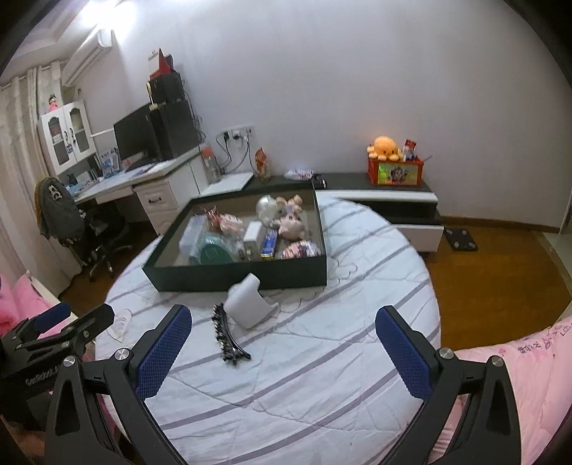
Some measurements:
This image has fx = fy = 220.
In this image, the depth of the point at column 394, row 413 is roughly 14.1 cm.
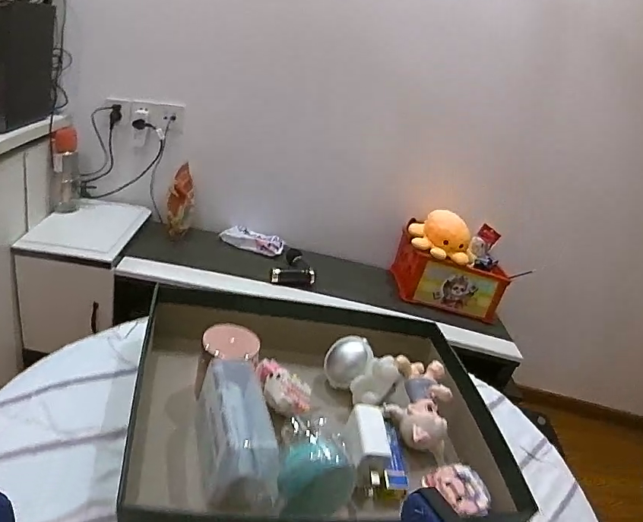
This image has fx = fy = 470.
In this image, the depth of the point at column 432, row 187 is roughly 148.3 cm.
